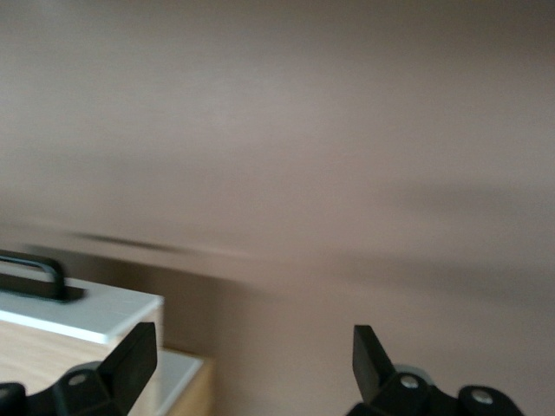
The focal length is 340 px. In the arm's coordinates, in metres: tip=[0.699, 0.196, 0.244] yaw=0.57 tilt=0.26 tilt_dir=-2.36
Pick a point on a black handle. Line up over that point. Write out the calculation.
Black handle: at (58, 287)
Going straight down, the gripper lands at: (321, 225)
Offset right in the image ≈ -0.230 m
Offset up in the image ≈ -0.038 m
Image right, in the arm's axes = (cos(yaw), sin(yaw)) = (cos(0.57), sin(0.57)) = (0.842, 0.540)
Image up, in the arm's axes = (-sin(yaw), cos(yaw)) = (-0.540, 0.842)
Move = offset right · image right + offset up · image up = -0.230 · (0.842, 0.540) + (-0.038) · (-0.540, 0.842) = (-0.173, -0.156) m
Target = tip + move = (0.699, 0.196) + (-0.173, -0.156) = (0.526, 0.040) m
Length of the move = √((-0.173)² + (-0.156)²) = 0.233 m
Lined up to begin with (within 0.02 m)? 0.233 ≥ 0.02, so no
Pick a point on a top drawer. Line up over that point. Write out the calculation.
Top drawer: at (83, 314)
Going straight down, the gripper lands at: (321, 225)
Offset right in the image ≈ -0.189 m
Offset up in the image ≈ -0.054 m
Image right, in the arm's axes = (cos(yaw), sin(yaw)) = (cos(0.57), sin(0.57)) = (0.842, 0.540)
Image up, in the arm's axes = (-sin(yaw), cos(yaw)) = (-0.540, 0.842)
Move = offset right · image right + offset up · image up = -0.189 · (0.842, 0.540) + (-0.054) · (-0.540, 0.842) = (-0.130, -0.148) m
Target = tip + move = (0.699, 0.196) + (-0.130, -0.148) = (0.569, 0.048) m
Length of the move = √((-0.130)² + (-0.148)²) = 0.197 m
Lined up to begin with (within 0.02 m)? 0.197 ≥ 0.02, so no
